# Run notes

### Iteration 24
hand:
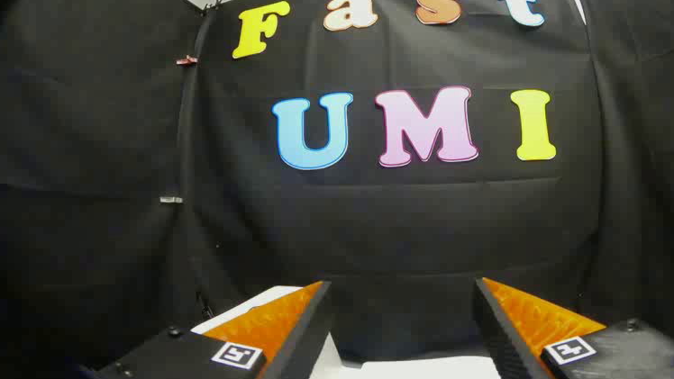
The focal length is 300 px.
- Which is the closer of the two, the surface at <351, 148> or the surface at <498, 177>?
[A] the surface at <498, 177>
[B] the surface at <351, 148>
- [A]
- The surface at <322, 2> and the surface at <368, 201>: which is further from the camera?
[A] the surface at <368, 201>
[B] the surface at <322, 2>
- [B]
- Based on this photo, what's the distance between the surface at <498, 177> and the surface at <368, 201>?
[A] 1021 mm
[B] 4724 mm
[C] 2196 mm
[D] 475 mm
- [D]
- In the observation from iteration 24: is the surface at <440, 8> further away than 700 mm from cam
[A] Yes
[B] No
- [A]

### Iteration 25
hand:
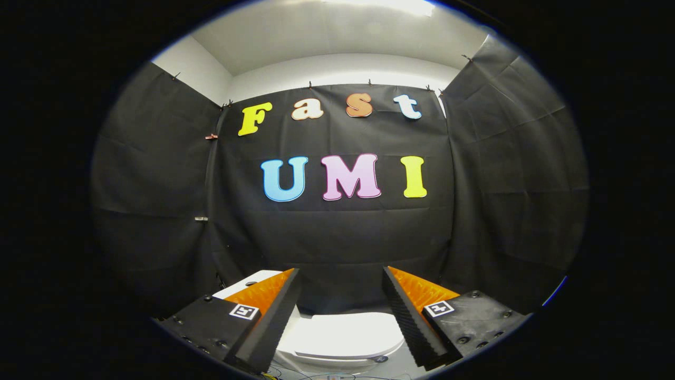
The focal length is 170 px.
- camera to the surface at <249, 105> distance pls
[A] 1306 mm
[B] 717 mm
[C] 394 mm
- [A]
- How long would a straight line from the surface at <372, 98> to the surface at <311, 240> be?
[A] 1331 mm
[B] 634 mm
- [A]
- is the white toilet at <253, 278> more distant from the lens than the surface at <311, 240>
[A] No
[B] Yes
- [A]

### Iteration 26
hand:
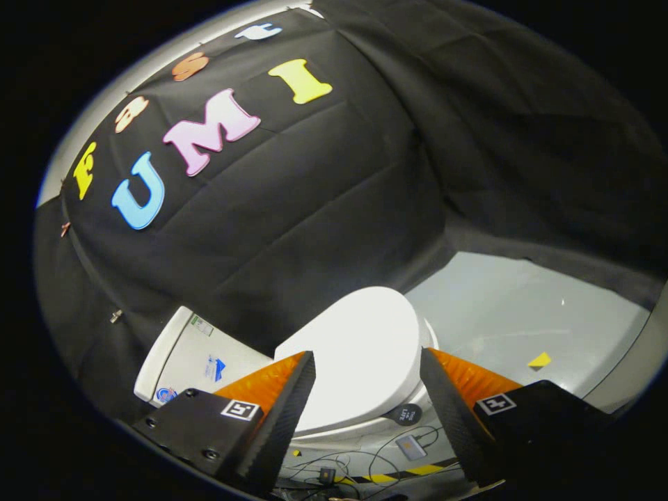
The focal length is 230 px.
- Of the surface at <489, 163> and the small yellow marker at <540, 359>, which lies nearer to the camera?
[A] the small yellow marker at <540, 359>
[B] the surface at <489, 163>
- [A]
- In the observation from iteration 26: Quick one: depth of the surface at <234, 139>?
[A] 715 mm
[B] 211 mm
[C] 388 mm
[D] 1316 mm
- [A]
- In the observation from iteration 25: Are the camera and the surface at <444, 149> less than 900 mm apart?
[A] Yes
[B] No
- [B]

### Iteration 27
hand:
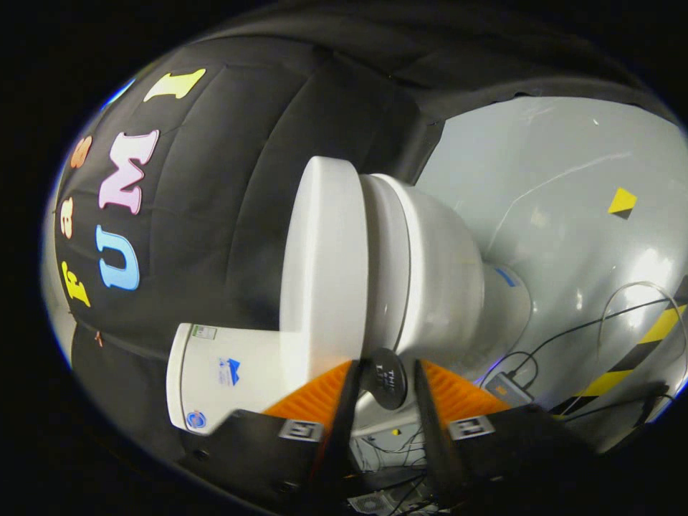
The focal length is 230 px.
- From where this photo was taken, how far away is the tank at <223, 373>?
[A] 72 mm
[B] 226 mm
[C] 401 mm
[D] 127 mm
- [C]
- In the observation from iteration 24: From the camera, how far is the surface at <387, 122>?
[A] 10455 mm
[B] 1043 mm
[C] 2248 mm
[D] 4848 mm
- [B]

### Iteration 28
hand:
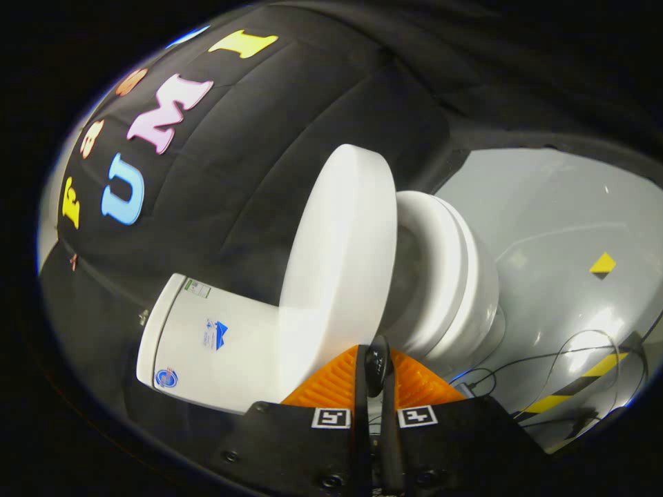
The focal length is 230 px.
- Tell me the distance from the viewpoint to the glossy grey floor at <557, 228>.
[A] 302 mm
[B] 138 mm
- [A]

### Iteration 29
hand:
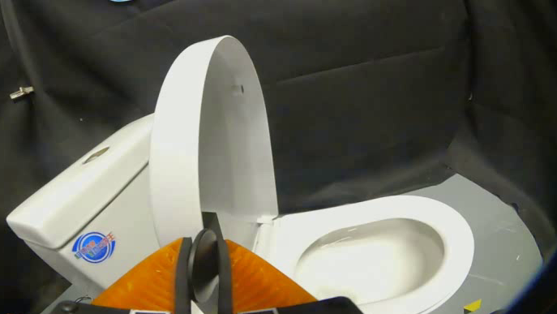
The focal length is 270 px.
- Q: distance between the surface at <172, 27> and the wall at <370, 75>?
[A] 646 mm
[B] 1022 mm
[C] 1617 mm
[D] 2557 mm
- [A]
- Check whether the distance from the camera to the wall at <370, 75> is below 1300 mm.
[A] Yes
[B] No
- [A]
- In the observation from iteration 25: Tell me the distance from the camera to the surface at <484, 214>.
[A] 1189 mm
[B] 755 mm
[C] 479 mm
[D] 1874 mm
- [B]
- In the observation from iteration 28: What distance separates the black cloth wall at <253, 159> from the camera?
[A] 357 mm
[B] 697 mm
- [B]
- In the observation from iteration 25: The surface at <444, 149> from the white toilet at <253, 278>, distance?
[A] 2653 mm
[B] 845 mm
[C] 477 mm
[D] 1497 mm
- [D]
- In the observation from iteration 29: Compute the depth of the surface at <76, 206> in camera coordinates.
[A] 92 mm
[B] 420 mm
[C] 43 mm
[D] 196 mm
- [D]
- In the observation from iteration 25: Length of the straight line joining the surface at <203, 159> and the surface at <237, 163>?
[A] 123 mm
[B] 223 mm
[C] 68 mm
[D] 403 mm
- [D]
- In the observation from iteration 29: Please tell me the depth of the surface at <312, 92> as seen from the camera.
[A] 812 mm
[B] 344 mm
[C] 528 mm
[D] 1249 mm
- [A]
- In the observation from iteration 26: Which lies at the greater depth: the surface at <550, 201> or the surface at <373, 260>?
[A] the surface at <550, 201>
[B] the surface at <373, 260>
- [B]
